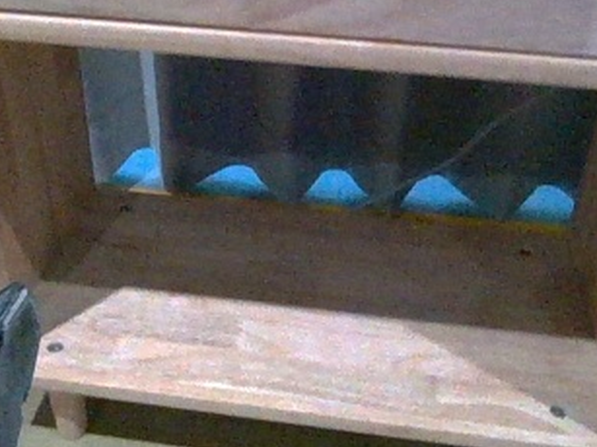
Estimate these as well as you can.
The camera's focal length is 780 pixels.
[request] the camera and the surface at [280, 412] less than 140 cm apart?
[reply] yes
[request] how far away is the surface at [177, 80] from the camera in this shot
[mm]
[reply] Estimated at 897 mm.
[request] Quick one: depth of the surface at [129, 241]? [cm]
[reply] Approximately 87.4 cm.
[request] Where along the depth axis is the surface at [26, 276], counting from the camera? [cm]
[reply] Estimated at 73.3 cm.
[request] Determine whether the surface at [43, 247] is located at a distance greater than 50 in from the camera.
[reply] no
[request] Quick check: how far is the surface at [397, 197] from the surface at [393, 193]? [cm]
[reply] Around 0.8 cm, point to point.
